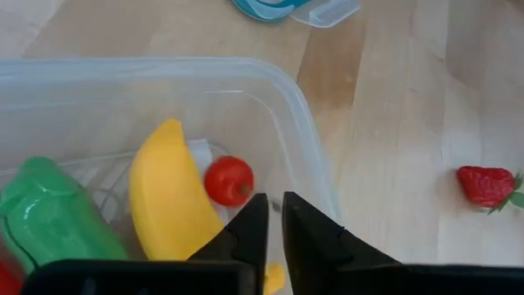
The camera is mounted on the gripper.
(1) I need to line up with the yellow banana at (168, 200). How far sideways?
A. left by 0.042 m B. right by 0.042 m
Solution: A.
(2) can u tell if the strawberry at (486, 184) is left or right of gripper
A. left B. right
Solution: B.
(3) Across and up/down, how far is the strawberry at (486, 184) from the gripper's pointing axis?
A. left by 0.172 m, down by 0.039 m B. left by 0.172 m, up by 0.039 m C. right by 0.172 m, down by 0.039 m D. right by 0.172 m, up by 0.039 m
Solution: C.
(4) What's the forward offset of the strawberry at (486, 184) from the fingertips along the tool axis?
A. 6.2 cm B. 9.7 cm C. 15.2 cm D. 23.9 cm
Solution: B.
